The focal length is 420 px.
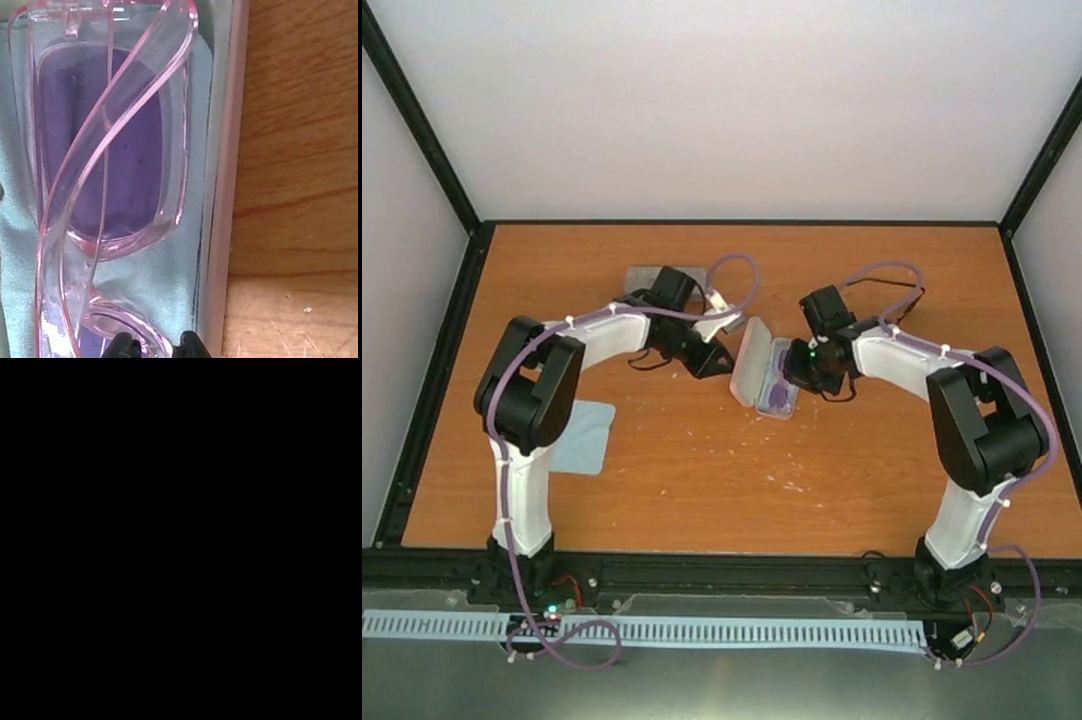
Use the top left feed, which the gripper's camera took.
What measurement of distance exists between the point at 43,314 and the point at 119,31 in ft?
0.272

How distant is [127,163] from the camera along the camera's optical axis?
11.1 centimetres

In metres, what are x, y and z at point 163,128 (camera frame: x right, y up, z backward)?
(-0.004, 0.013, -0.108)

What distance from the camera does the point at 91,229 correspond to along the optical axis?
11.6 centimetres

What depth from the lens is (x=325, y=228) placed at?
0.334ft

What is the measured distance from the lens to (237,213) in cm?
10.8

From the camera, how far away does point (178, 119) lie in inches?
4.20

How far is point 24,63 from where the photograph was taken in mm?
108

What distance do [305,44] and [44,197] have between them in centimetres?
7.6

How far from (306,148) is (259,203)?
0.057 ft

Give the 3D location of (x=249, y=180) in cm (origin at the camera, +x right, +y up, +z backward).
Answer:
(1.7, -0.1, -10.6)

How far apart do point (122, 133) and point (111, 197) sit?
0.018 metres

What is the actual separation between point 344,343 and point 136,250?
58mm

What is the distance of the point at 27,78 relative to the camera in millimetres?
109

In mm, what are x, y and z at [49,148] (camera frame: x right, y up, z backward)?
(-35, 8, -112)

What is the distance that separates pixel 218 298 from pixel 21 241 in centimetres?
5.8

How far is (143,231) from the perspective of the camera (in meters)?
0.114

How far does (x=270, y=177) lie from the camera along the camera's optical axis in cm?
10.4
